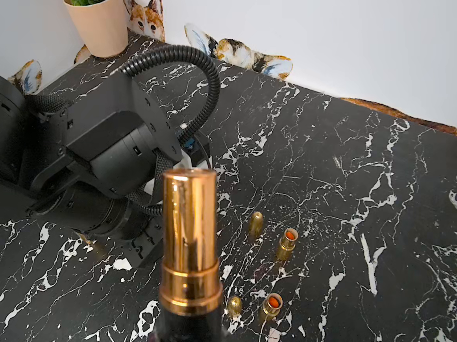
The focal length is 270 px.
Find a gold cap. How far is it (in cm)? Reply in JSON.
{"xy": [192, 287], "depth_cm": 7.2}
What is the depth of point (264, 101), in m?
0.550
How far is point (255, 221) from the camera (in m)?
0.374
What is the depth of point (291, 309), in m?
0.334
